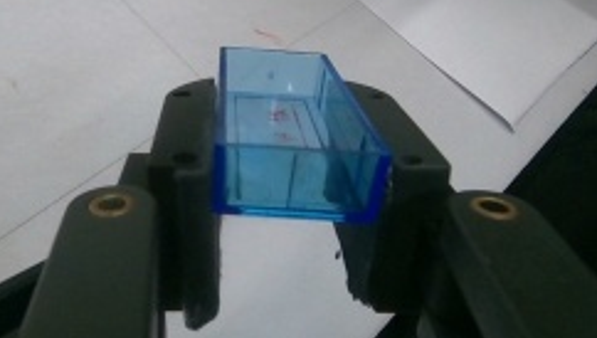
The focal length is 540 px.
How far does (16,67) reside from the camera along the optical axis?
0.646 feet

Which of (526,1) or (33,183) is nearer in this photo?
(33,183)

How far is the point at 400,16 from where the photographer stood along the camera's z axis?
0.887 ft

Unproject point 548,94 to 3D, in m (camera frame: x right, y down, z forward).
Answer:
(0.119, -0.036, 0.273)

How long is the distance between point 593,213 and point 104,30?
0.784ft

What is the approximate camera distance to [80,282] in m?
0.062

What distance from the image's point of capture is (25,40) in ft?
0.670

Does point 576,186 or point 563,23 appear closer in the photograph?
point 576,186

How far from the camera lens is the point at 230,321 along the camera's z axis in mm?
177

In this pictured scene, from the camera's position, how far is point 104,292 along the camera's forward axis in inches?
2.40

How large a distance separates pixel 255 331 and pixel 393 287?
0.093 m

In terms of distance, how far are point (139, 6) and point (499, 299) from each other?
206 millimetres

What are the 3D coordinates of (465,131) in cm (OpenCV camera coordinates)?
(7.2, -1.6, 24.6)

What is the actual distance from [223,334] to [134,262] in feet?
0.381

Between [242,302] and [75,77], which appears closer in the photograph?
[242,302]

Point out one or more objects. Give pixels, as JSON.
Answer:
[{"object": "clear blue plastic box-shaped cap", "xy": [294, 141]}]

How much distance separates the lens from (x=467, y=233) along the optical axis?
0.078 metres

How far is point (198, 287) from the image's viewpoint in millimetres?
90
